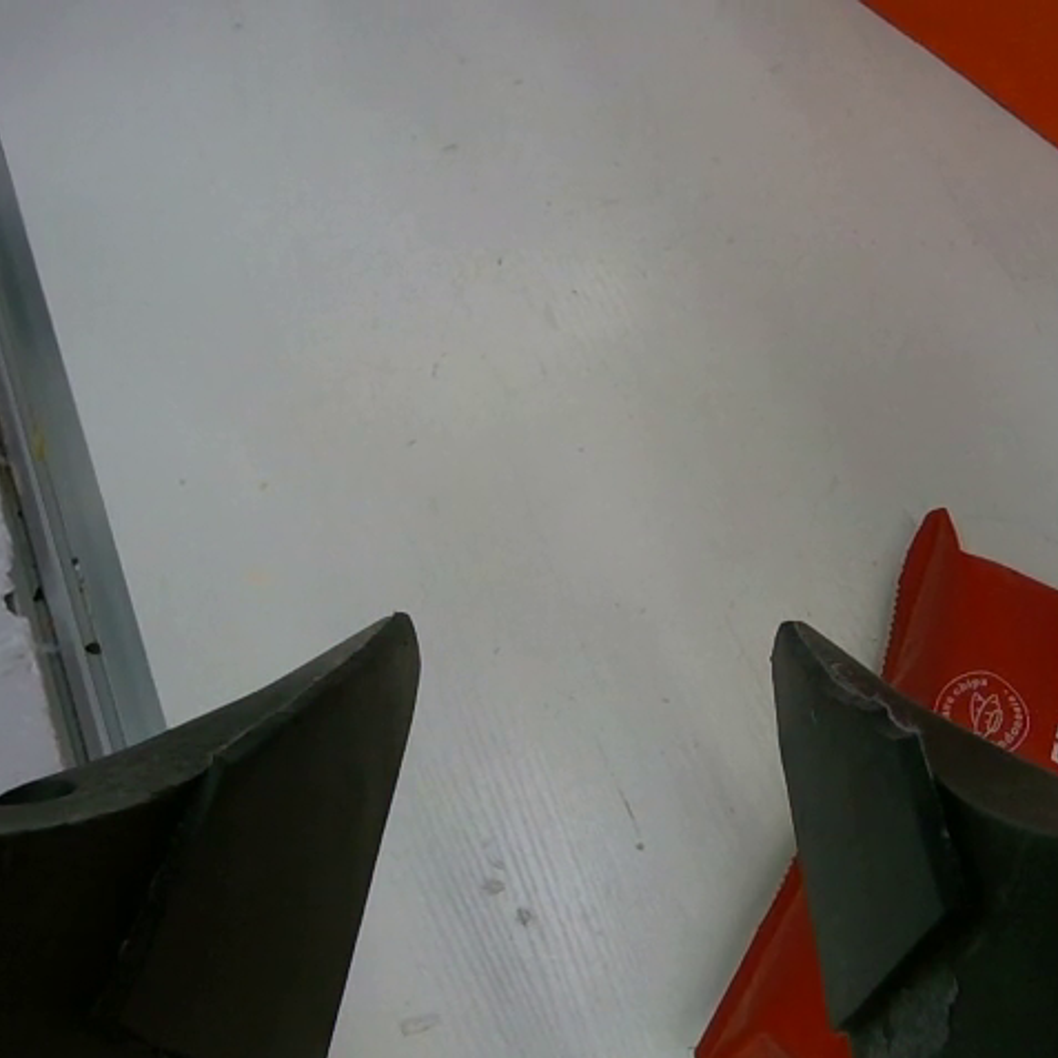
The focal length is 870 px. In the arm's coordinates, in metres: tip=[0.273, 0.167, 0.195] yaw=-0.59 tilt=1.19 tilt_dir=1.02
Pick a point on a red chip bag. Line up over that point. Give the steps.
Red chip bag: pixel (992, 648)
Where the gripper would land: (662, 732)
Error right in the picture ~ 0.102 m
Error up in the picture ~ 0.019 m
Picture right, in the arm's axes = (cos(yaw), sin(yaw)) = (cos(-0.59), sin(-0.59)) = (0.831, -0.556)
Picture up, in the arm's axes = (-sin(yaw), cos(yaw)) = (0.556, 0.831)
Move = error right * picture right + error up * picture up = 0.102 * (0.831, -0.556) + 0.019 * (0.556, 0.831) = (0.095, -0.041) m
Goal = tip + move = (0.273, 0.167) + (0.095, -0.041) = (0.368, 0.126) m
Length of the move = sqrt(0.095**2 + (-0.041)**2) = 0.103 m
Already lined up (within 0.02 m)? 0.103 >= 0.02, so no
